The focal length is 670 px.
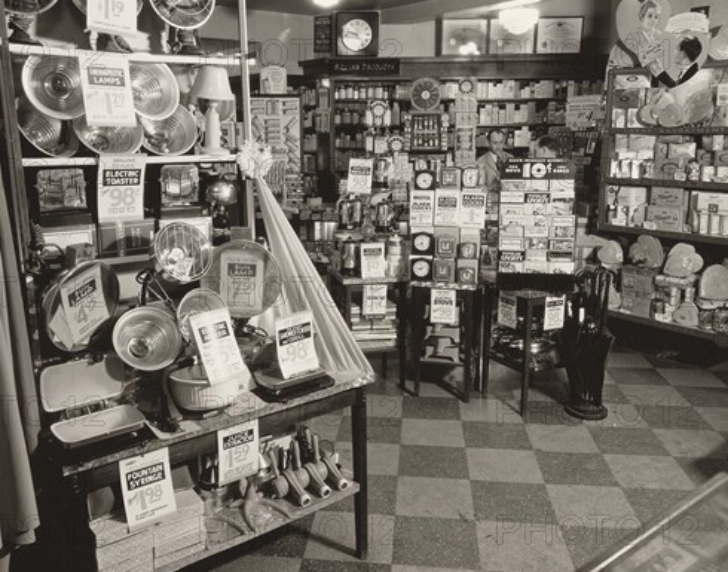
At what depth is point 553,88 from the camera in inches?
361

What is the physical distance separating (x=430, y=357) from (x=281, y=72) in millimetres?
5429

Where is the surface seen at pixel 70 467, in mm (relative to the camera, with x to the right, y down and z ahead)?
(-925, 570, 2102)

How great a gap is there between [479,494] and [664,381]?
91.9 inches

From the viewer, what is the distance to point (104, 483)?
219 centimetres

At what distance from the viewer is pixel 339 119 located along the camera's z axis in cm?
907

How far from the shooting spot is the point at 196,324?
2362mm

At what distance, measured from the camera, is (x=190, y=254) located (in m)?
2.76

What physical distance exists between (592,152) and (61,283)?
254 inches

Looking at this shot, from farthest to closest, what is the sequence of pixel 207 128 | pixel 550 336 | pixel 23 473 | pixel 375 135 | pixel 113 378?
pixel 375 135
pixel 550 336
pixel 207 128
pixel 113 378
pixel 23 473

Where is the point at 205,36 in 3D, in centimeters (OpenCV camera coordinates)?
(-231, -364, 960)

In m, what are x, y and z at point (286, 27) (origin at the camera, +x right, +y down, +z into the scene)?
(-1.23, -4.06, 10.38)

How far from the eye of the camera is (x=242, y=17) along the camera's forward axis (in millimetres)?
2953

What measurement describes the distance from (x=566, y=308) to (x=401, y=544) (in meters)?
2.17

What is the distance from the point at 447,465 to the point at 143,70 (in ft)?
8.48

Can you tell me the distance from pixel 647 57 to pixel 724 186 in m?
1.21

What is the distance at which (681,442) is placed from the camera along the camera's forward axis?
411 cm

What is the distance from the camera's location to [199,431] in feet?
7.74

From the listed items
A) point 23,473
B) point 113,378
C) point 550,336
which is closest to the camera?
point 23,473

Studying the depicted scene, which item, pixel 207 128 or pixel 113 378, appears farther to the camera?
pixel 207 128

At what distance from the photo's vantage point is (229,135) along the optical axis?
3289 mm

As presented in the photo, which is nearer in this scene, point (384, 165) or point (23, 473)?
point (23, 473)
